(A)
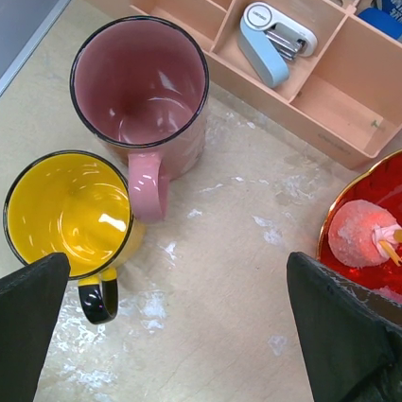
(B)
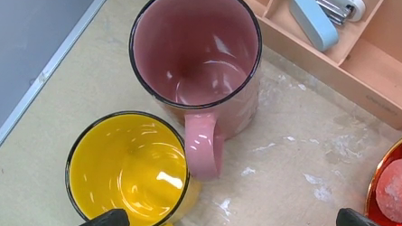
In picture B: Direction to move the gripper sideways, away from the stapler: left.
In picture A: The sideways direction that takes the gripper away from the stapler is left.
